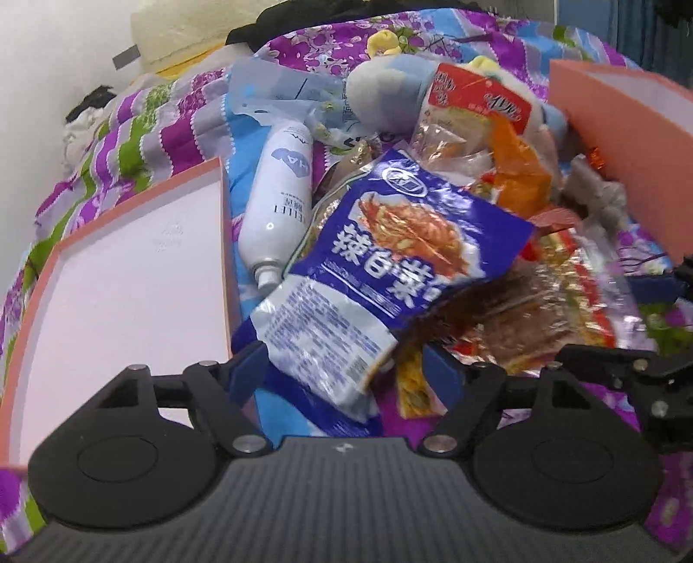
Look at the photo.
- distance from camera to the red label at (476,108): 0.253m.
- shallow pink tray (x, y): (129,269)
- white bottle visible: Yes.
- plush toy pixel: (390,95)
